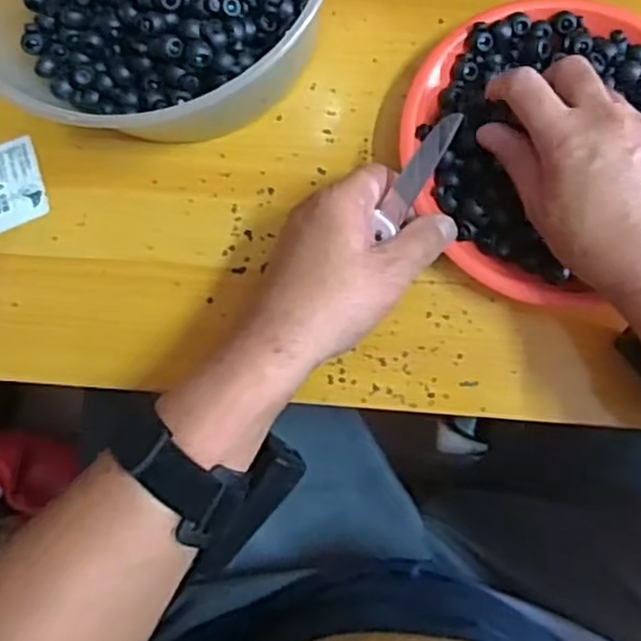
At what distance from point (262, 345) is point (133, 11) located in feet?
0.72

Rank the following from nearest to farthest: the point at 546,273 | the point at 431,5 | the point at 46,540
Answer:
the point at 46,540 → the point at 546,273 → the point at 431,5

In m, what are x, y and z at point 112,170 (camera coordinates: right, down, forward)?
(-0.136, -0.103, 0.463)

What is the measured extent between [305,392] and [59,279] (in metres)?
0.17

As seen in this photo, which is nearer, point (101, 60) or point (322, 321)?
point (322, 321)

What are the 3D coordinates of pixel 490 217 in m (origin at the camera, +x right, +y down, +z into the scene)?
(0.101, -0.063, 0.402)

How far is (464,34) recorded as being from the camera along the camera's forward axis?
40.7 centimetres

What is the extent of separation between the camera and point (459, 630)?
16.23 inches

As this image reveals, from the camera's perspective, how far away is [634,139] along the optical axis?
32.9 cm

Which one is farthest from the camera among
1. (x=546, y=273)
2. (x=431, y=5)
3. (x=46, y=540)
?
(x=431, y=5)

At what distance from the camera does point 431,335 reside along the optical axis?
16.81 inches

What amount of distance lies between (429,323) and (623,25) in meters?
0.23

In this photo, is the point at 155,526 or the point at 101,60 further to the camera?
the point at 101,60

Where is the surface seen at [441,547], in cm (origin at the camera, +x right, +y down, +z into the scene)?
(8.4, 14.3, 51.1)

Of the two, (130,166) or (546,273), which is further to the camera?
(130,166)

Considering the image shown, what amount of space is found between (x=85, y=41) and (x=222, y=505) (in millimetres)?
278

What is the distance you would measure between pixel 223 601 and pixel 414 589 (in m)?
0.12

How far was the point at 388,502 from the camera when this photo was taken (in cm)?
52.7

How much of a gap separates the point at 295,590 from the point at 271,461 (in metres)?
0.11

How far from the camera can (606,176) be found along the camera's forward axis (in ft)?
1.07

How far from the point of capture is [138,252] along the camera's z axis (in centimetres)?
45.5

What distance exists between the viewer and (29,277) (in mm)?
467

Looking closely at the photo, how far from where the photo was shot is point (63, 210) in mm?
467
